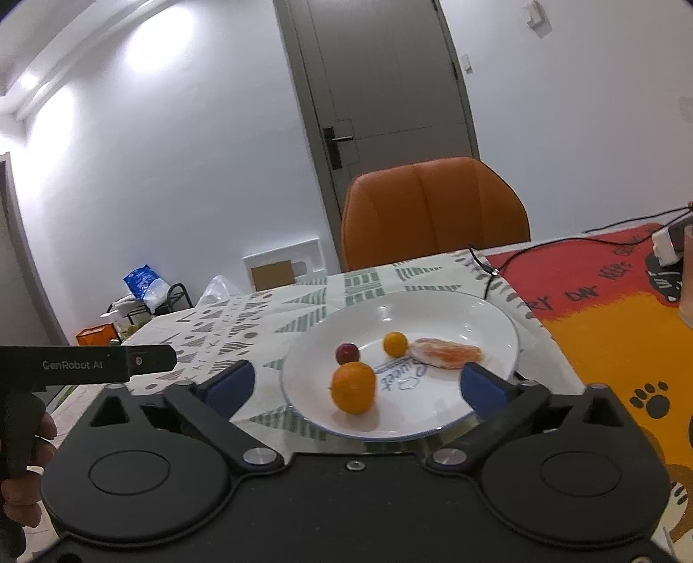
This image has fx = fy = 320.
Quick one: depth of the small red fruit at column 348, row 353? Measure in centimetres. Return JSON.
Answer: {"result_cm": 30}
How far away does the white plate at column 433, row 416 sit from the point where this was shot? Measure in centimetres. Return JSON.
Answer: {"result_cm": 23}
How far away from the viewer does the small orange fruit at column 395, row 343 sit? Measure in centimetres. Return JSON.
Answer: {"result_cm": 30}
